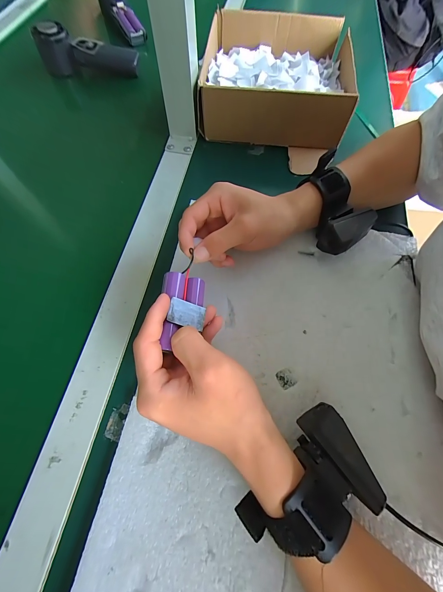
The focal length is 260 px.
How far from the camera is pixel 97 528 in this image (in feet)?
0.632

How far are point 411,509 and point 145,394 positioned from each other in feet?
0.748

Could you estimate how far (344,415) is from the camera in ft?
0.753

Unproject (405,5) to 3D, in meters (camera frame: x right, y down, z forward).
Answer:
(0.624, -0.985, 0.875)

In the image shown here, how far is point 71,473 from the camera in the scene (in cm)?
21.7

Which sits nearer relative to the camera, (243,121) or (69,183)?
(243,121)

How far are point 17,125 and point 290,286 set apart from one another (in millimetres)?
628

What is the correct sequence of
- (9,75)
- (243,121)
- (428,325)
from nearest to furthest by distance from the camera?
(428,325)
(243,121)
(9,75)

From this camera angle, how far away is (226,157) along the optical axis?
38.1 cm

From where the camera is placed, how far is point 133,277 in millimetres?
295

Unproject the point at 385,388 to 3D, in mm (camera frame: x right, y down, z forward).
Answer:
(152, 85, 239)

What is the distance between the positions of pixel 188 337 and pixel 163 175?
0.280 m

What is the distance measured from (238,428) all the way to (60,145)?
2.255ft

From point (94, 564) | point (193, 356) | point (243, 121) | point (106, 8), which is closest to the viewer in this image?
point (193, 356)

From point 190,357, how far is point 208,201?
148 mm

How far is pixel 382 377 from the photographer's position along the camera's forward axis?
24.3cm

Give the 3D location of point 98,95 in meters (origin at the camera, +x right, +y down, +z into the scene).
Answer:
(-0.233, -0.380, 0.488)

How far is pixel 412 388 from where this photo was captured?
238mm

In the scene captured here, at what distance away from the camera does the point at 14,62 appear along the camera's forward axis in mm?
425

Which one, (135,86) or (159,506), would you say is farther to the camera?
(135,86)

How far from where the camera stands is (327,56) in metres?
0.416

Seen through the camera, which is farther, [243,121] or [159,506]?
[243,121]
